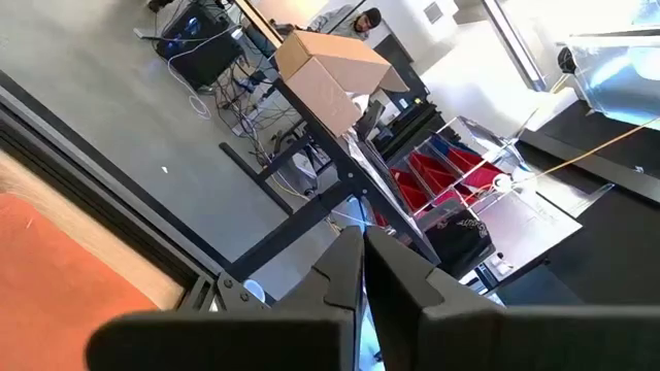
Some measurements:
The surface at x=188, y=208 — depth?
Its depth is about 1.893 m.
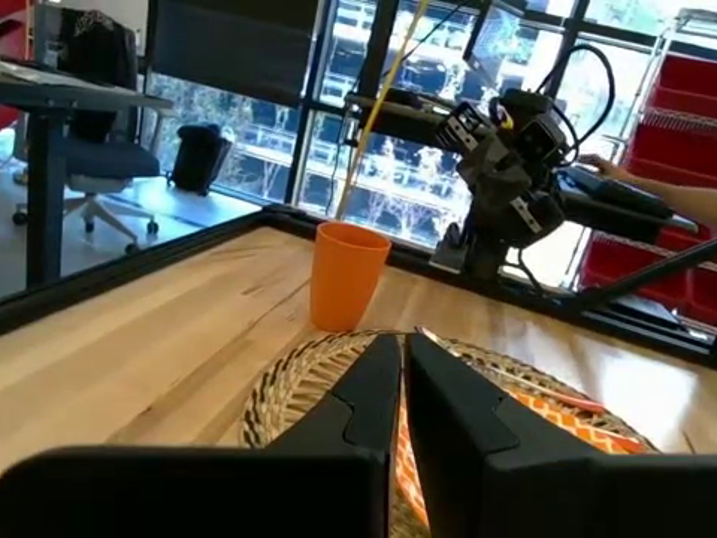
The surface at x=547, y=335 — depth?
Its depth is about 0.659 m.
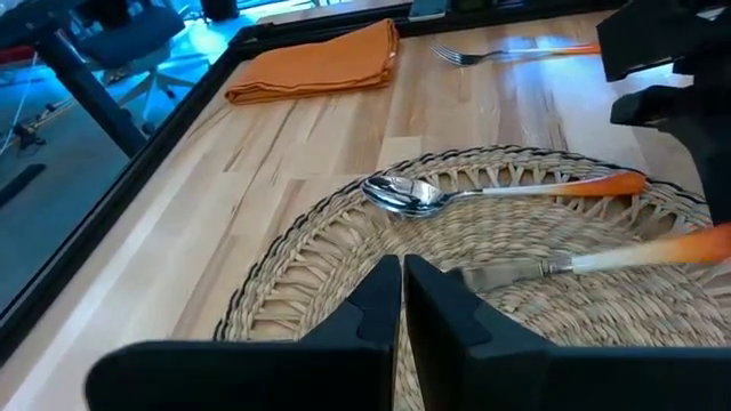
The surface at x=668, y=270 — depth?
Its depth is about 0.218 m.
